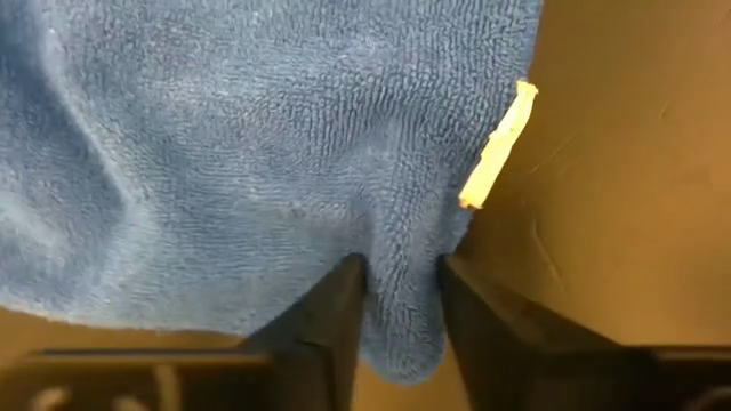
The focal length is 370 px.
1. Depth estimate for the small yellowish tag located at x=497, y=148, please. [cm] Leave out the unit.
9.1
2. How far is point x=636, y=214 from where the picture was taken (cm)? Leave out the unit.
9.9
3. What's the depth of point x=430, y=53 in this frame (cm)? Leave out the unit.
8.9
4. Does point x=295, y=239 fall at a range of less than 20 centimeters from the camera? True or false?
true
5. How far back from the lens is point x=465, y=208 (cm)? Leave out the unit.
9.6
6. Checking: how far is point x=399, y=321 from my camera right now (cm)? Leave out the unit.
10.0
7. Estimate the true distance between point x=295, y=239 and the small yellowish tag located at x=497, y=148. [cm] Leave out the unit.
5.9
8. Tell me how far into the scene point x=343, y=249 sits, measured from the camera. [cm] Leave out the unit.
10.3
